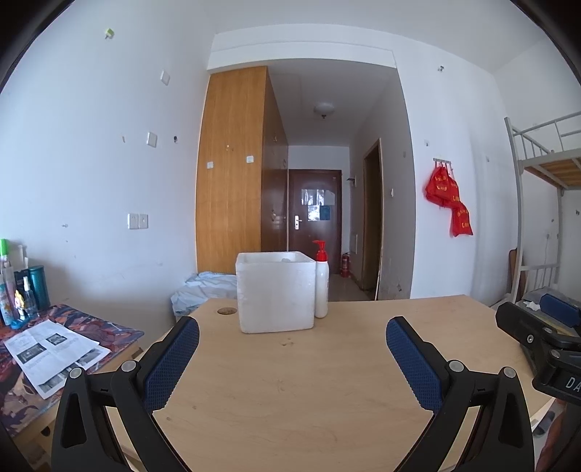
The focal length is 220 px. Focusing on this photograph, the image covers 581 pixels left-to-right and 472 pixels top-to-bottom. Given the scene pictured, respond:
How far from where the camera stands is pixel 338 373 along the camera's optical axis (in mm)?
325

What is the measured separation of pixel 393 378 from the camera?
0.294 m

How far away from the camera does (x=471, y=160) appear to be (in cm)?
144.8

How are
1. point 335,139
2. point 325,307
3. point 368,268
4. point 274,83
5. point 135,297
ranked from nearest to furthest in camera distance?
point 325,307 → point 135,297 → point 274,83 → point 368,268 → point 335,139

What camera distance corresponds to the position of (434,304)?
0.602 m

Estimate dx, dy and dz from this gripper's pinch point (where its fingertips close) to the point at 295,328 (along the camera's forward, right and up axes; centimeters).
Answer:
(35.1, 1.0, -13.6)

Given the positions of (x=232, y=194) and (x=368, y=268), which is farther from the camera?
(x=368, y=268)

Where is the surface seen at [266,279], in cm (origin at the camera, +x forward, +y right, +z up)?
(46.0, -5.2, -5.5)

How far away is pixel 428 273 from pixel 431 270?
0.041m

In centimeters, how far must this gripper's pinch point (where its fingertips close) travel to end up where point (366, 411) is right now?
22.5

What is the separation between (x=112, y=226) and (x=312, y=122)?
10.027ft

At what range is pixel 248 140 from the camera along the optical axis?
168.5 cm

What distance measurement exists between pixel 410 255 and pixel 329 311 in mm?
1403

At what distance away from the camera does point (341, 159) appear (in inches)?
157.77

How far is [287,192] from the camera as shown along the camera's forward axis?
404.1 centimetres

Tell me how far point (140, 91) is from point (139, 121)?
205mm

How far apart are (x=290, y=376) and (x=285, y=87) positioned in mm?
2630

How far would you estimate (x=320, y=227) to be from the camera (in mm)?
4176

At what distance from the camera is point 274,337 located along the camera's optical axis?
1.496ft

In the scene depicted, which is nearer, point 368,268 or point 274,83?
point 274,83

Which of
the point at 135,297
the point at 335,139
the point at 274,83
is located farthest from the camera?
the point at 335,139

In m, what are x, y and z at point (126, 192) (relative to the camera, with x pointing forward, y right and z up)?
(0.930, -0.891, 0.325)

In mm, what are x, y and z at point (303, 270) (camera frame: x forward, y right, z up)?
(466, 24, -37)

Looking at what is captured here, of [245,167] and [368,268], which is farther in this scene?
[368,268]

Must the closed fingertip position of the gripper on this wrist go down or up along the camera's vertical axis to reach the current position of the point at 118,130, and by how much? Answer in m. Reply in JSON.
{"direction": "up", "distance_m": 0.672}

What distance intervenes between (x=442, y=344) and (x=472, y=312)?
256mm

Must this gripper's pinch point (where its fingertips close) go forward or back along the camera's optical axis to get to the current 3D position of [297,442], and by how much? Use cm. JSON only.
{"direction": "forward", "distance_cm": 5.5}
